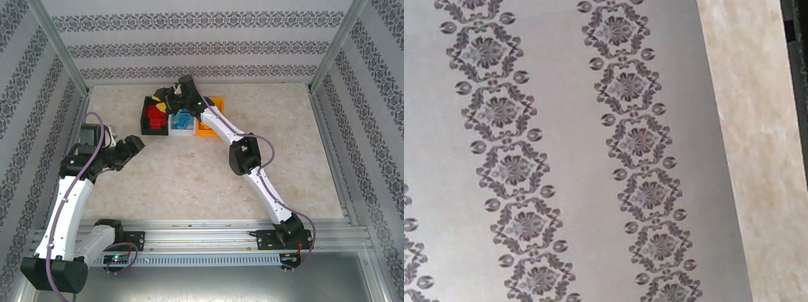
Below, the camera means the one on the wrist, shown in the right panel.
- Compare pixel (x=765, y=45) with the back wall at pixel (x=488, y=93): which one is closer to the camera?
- pixel (x=765, y=45)
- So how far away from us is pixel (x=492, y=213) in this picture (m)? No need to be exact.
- 0.52 meters
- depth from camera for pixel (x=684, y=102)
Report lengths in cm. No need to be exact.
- 54 centimeters
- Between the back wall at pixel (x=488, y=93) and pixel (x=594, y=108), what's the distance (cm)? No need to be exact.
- 11 centimeters
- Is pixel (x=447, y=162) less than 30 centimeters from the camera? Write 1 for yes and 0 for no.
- 0
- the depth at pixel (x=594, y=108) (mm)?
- 527 millimeters
